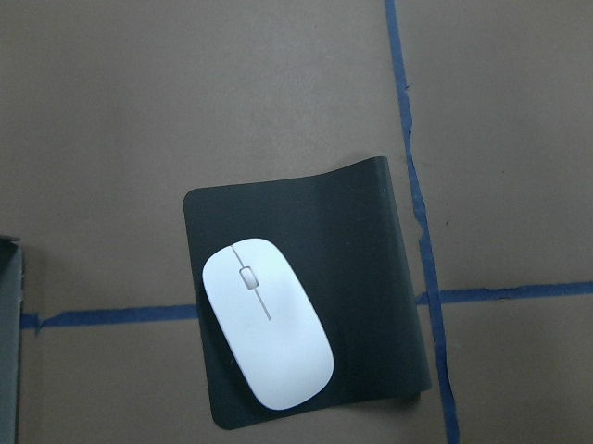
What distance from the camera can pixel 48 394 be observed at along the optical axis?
0.854 ft

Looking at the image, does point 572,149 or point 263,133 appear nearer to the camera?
point 263,133

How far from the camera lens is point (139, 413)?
26.6 centimetres

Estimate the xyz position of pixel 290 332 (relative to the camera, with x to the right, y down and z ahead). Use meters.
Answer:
(-0.004, 0.069, 0.275)

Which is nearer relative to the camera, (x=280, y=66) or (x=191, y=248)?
(x=191, y=248)

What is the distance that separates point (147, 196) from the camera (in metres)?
0.303

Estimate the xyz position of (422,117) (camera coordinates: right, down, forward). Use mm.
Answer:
(105, -90, 362)

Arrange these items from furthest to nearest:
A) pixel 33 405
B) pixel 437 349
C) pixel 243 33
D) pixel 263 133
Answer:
pixel 243 33
pixel 263 133
pixel 437 349
pixel 33 405

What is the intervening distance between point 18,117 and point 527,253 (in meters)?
0.396

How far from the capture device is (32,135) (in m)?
0.300

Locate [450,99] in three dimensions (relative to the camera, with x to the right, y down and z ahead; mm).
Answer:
(133, -108, 372)

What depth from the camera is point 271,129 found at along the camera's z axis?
0.334 m

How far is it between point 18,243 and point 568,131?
448mm

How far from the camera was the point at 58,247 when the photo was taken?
0.283 meters

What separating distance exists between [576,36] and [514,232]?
0.746ft

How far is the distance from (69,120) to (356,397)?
0.277m

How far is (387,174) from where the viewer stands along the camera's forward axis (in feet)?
1.040

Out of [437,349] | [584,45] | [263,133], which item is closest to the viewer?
[437,349]

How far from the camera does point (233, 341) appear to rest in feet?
0.886

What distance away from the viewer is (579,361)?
12.90 inches

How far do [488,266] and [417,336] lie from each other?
3.55 inches

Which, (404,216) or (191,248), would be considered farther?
(404,216)

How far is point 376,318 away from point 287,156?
5.38 inches
